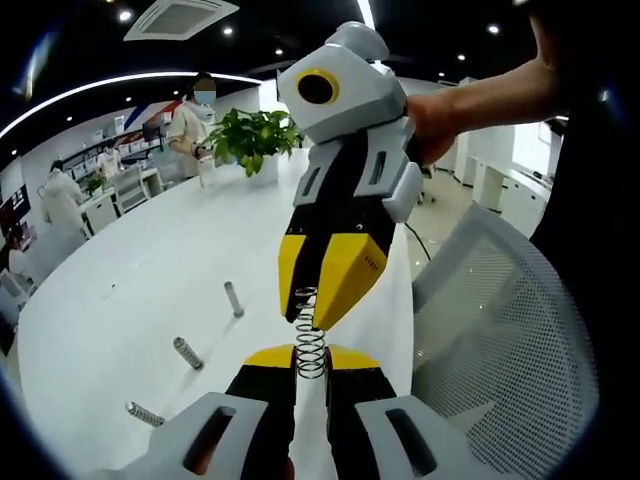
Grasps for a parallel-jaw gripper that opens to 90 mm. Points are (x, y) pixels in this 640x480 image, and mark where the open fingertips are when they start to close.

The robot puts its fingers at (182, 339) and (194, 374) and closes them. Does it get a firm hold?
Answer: Yes

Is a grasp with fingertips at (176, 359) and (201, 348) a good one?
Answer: Yes

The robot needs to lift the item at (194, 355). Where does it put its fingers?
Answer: [[173, 363], [205, 347]]

